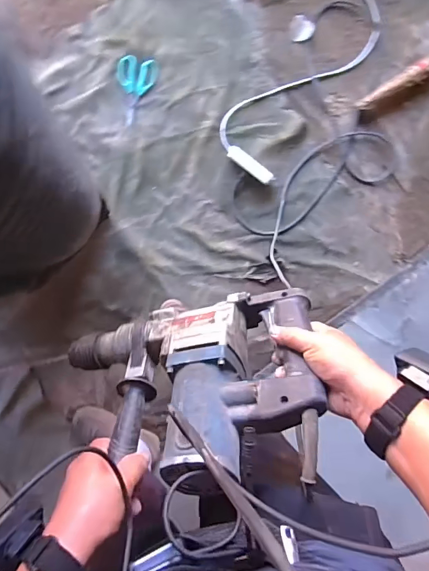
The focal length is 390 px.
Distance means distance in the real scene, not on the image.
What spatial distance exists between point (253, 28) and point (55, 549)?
118.9cm

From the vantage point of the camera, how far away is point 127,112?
1.021 meters

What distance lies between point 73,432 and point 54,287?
0.399m

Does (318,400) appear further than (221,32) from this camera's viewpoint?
No

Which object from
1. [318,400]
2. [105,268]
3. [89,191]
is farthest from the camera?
[105,268]

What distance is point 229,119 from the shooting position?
1052 mm

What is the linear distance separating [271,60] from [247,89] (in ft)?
0.371

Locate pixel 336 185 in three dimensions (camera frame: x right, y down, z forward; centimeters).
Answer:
(34.8, -29.2, 113.4)

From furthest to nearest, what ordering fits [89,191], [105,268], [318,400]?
[105,268] → [89,191] → [318,400]

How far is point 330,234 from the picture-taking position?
1.143m

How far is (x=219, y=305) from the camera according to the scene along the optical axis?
0.549 m

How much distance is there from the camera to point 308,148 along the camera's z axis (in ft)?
3.629

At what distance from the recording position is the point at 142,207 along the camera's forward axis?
42.30 inches

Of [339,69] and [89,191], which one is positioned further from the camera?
[339,69]

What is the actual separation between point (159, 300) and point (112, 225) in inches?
9.76

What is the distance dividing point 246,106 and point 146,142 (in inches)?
11.69

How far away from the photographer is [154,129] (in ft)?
3.409

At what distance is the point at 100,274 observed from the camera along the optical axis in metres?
1.064

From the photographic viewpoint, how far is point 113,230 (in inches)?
41.54

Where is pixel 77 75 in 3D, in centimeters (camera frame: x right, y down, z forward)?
(-35.9, -55.1, 97.2)

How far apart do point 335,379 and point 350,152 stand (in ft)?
2.953

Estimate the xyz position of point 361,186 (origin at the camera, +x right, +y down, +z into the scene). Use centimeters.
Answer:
(43.2, -29.5, 116.9)
